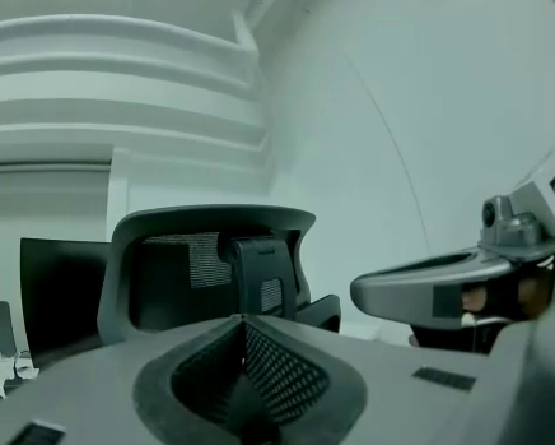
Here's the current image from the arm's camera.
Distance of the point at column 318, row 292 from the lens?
~44 in
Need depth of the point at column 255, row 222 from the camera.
~8 in
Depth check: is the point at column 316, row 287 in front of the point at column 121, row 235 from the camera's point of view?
no
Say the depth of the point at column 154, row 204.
~38 in
